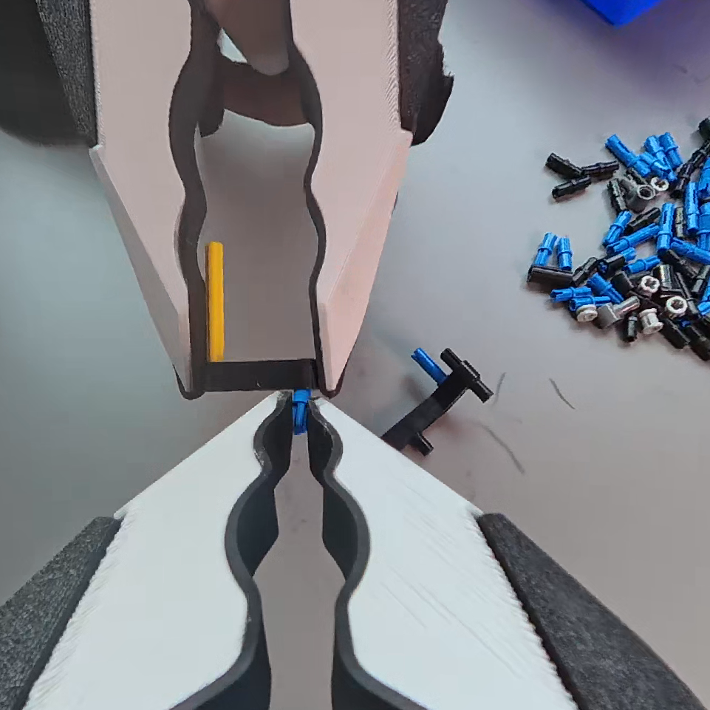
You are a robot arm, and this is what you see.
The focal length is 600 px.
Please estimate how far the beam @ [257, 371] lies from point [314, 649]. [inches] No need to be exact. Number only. 4
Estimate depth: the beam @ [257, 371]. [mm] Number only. 157
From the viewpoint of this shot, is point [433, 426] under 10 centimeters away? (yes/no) no
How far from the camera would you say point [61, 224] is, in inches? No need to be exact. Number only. 10
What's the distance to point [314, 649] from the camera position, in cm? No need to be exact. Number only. 19
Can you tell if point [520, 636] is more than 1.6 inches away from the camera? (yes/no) yes
